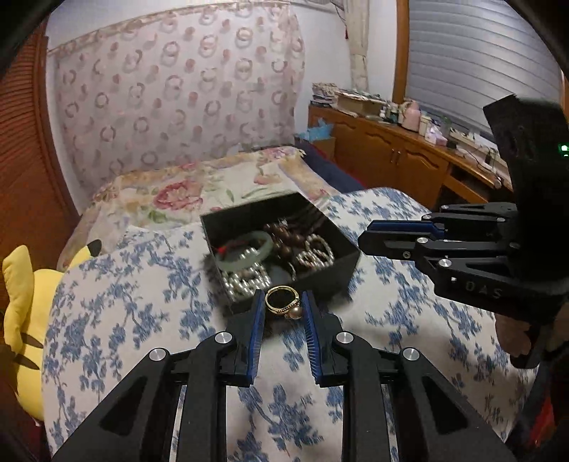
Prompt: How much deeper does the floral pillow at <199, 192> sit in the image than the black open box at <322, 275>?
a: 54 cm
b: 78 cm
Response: b

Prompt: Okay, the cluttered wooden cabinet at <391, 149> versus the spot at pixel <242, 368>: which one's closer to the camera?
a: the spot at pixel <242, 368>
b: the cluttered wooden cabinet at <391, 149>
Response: a

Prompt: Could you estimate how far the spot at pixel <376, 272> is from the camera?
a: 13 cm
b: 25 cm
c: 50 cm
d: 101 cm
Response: b

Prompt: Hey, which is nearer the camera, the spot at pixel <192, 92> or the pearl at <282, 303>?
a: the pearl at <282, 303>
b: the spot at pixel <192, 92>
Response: a

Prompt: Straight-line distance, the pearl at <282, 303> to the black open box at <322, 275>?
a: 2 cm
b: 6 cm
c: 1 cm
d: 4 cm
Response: b

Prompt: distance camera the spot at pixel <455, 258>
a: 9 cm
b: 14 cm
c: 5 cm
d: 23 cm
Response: a

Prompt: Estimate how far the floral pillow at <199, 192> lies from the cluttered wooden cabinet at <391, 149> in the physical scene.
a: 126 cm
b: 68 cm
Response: a

